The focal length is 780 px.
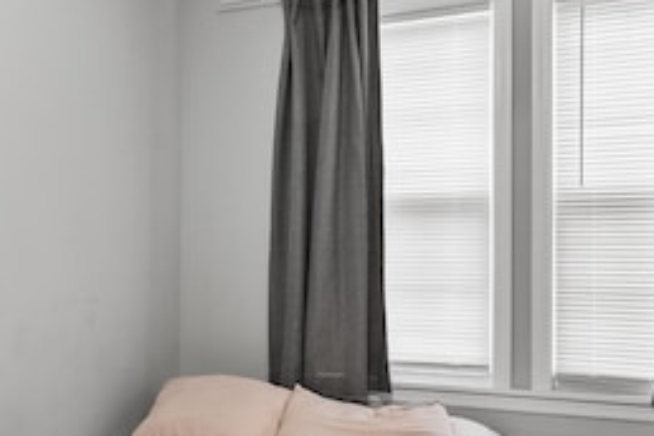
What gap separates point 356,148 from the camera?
307cm

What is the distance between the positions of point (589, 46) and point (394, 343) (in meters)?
1.31

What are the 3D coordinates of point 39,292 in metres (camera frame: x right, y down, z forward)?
(-0.97, 0.26, 2.57)

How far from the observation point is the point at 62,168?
2.71 meters

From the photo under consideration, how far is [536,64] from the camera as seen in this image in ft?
9.68

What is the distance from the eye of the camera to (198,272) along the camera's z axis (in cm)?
339

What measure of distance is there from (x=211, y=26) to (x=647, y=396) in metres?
2.29

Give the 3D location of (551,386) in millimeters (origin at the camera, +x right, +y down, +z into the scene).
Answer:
(822, 629, 2892)

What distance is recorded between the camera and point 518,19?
300cm

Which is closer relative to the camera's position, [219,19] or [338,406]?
[338,406]

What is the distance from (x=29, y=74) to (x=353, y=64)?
4.00 feet

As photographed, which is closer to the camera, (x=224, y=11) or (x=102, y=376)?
(x=102, y=376)

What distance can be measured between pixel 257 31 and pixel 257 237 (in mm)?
867

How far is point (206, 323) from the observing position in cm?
335

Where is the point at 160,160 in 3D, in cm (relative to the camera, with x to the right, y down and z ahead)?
(-71, -23, 330)

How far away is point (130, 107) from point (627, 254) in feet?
6.42

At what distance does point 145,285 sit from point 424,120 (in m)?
1.30

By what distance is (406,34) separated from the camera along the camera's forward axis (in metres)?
3.18

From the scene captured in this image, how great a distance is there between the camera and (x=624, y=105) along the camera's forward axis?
9.39ft

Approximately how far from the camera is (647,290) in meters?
2.80
